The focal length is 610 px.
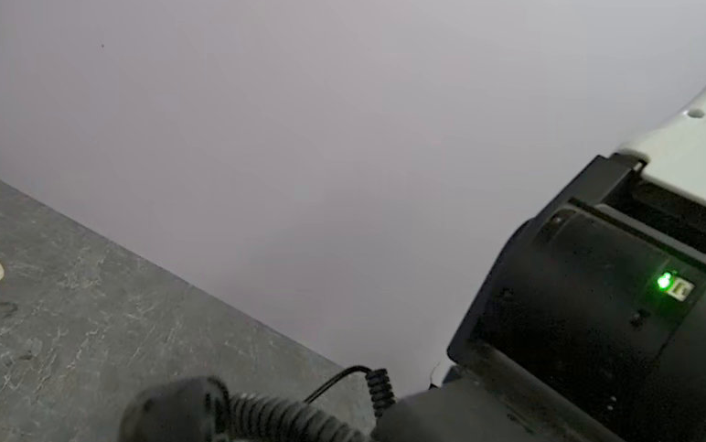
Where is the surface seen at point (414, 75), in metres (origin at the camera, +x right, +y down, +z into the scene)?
(0.065, -0.155, 0.714)

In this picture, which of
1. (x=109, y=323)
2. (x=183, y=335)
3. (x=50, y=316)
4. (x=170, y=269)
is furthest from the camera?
(x=170, y=269)

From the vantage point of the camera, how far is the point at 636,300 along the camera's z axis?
16.4 cm

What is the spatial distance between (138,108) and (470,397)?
0.68m

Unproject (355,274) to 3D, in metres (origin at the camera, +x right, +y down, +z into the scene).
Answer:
(-0.002, 0.061, 0.755)

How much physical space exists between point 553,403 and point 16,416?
36.9cm

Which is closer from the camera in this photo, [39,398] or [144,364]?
[39,398]

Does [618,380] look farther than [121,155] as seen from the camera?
No

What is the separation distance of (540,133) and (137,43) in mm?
485

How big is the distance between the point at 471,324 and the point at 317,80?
0.57 m

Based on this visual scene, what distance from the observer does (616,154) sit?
205mm

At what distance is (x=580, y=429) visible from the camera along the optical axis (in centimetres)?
16.9

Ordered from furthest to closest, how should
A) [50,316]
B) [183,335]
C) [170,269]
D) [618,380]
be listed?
[170,269] > [183,335] > [50,316] > [618,380]

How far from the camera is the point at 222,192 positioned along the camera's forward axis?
750 mm

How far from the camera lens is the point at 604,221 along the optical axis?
18.3 cm

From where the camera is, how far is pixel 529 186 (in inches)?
28.41

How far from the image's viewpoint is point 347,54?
716 mm

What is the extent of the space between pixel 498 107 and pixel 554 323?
0.57 meters

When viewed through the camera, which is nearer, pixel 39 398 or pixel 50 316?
pixel 39 398

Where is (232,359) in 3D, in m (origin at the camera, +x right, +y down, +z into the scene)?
(-0.123, 0.129, 0.602)

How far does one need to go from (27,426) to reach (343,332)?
425mm

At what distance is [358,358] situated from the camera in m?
0.77

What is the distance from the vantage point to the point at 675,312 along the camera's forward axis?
0.525 ft
